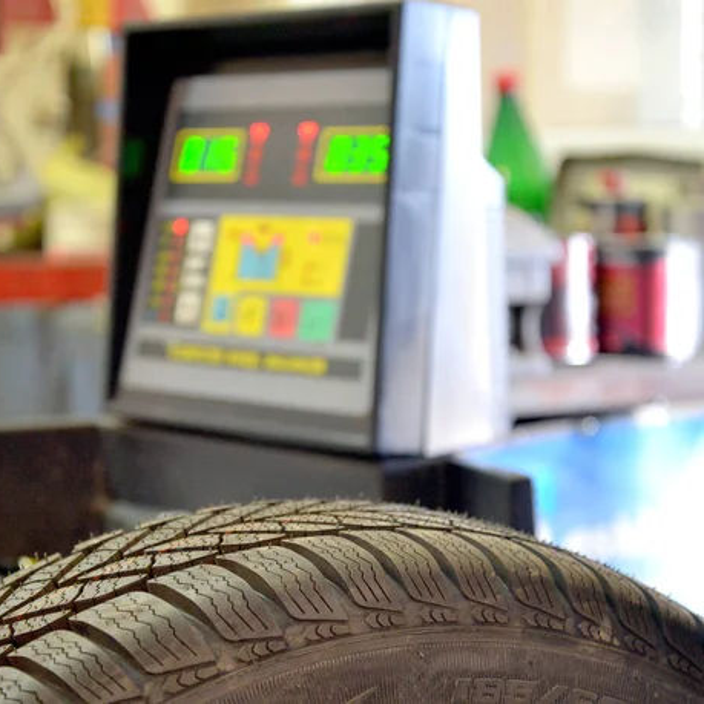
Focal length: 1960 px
> Would you say the yellow button panel near (273, 270) or the red container near (572, 304) is farther from the camera?
The more distant is the red container.
> What's the minimum gripper opening that fits around the machine control panel near (267, 250), in meters? No need to be exact.
Approximately 0.2 meters.
> Roughly how long would you say the machine control panel near (267, 250) is, in meters? No need to be exact.
It comes to about 0.3 meters.
> Does the yellow button panel near (273, 270) stretch wider than 0.2 meters?
No
